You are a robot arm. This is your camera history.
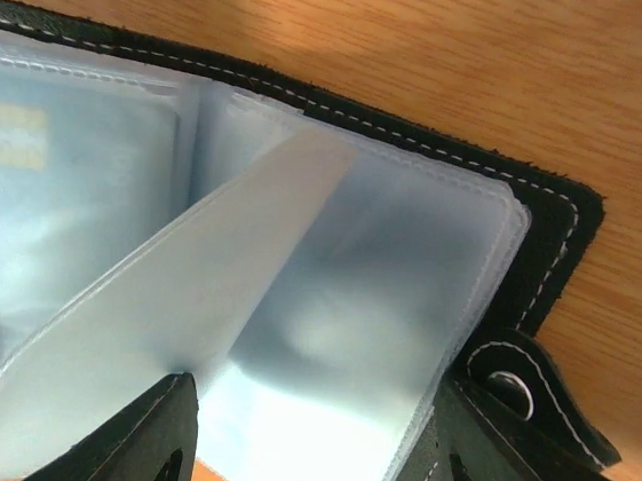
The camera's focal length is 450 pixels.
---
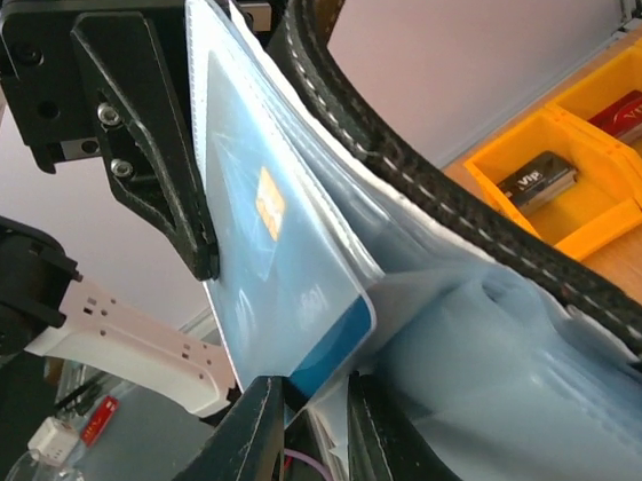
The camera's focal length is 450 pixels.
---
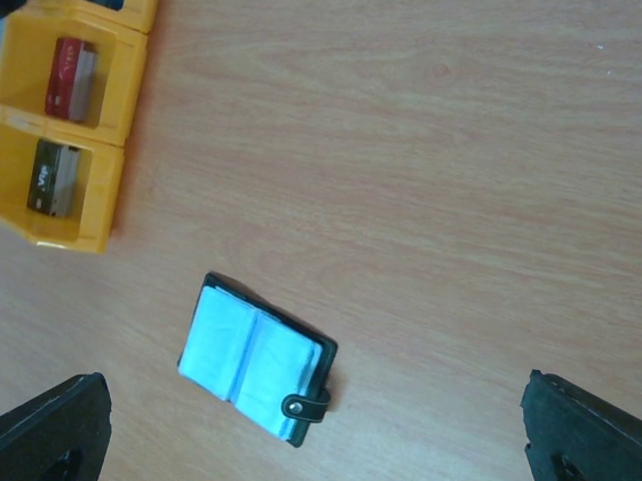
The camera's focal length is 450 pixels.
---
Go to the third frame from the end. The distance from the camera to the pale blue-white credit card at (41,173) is eight centimetres.
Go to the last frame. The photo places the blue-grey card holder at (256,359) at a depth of forty-one centimetres.
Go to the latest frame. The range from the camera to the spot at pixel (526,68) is thirty-two centimetres.
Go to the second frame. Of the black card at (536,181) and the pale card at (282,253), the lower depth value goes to the pale card.
